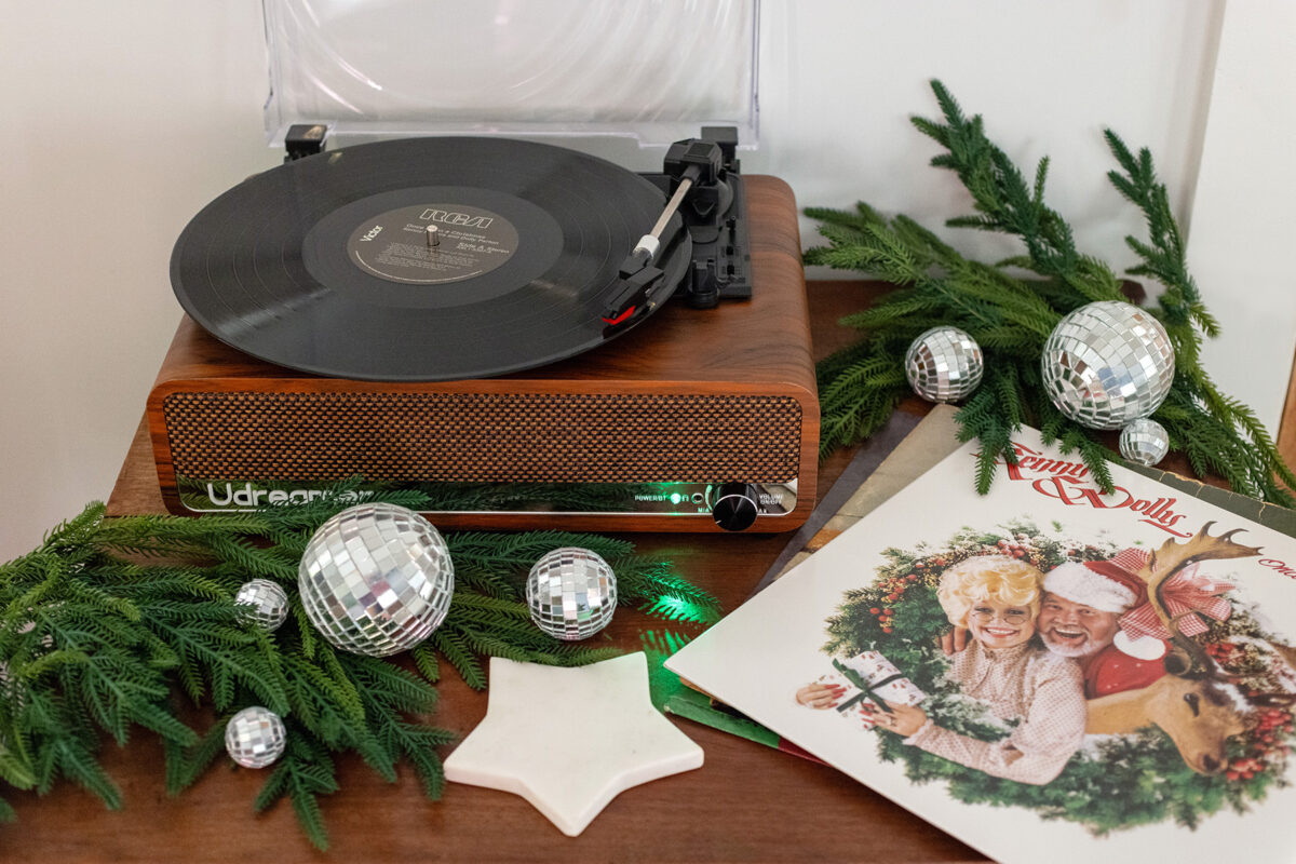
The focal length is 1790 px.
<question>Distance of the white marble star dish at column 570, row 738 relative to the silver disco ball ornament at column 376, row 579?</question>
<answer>About 125 mm.</answer>
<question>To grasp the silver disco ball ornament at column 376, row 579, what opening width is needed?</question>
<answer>About 76 mm.</answer>
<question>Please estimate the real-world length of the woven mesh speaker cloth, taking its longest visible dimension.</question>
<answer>About 344 mm.</answer>
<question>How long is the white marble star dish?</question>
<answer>About 124 mm.</answer>
